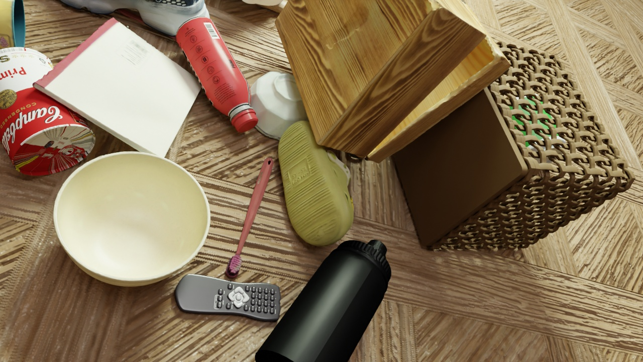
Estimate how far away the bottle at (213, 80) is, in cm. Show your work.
Opposite edges: (188, 21), (250, 129)
True size across the view ≈ 18.4 cm
Apparent size = √((250 - 188)² + (129 - 21)²) = 125 px
Focal length ≈ 460 px
Distance from the camera = focal length × true size / apparent size = 460 × 18.4 / 125 = 67.7 cm
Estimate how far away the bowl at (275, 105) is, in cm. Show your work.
Opposite edges: (277, 71), (277, 140)
True size across the view ≈ 10.5 cm
Apparent size = 140 - 71 = 69 px
Distance from the camera = focal length × true size / apparent size = 460 × 10.5 / 69 = 70.0 cm
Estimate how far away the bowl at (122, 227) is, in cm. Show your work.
Opposite edges: (53, 219), (210, 219)
True size across the view ≈ 17.1 cm
Apparent size = 210 - 53 = 157 px
Distance from the camera = focal length × true size / apparent size = 460 × 17.1 / 157 = 50.1 cm
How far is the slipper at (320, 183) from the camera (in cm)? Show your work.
Opposite edges: (305, 120), (325, 246)
True size across the view ≈ 17.7 cm
Apparent size = √((325 - 305)² + (246 - 120)²) = 128 px
Distance from the camera = focal length × true size / apparent size = 460 × 17.7 / 128 = 63.6 cm
